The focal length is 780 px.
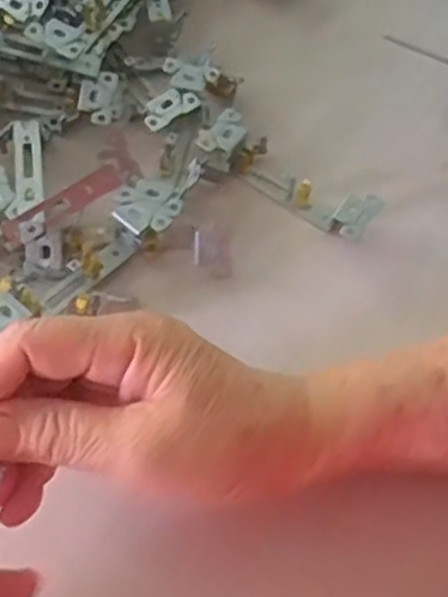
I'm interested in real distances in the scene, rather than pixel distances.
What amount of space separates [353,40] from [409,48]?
0.125 ft

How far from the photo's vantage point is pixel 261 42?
1.624 feet

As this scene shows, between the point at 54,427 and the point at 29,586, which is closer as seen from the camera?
the point at 54,427

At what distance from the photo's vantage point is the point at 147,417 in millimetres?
296

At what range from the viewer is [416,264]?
0.433 meters

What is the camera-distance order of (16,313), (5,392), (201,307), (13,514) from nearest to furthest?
(5,392)
(13,514)
(16,313)
(201,307)

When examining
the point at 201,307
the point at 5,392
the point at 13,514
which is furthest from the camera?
the point at 201,307

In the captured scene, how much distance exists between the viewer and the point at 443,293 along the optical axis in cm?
42.2

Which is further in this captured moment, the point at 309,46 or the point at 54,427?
the point at 309,46

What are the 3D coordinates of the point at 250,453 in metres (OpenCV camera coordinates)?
(0.011, 0.060, 0.306)

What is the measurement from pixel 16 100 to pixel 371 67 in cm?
22.7

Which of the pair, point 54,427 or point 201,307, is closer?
point 54,427

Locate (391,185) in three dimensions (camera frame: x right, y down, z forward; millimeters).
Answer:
(99, -67, 455)

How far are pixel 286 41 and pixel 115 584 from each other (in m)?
0.338

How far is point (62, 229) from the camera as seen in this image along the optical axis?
1.370 ft

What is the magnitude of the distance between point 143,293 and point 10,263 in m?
0.072

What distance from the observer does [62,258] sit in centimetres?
40.6

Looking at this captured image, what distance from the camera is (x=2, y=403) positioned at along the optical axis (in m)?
0.296

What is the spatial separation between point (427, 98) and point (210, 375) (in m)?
0.289

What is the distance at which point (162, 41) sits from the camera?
482 millimetres

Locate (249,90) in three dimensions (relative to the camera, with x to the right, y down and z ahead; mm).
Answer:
(16, -127, 472)

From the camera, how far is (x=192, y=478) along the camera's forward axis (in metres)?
0.300

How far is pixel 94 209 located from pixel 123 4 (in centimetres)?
14.3
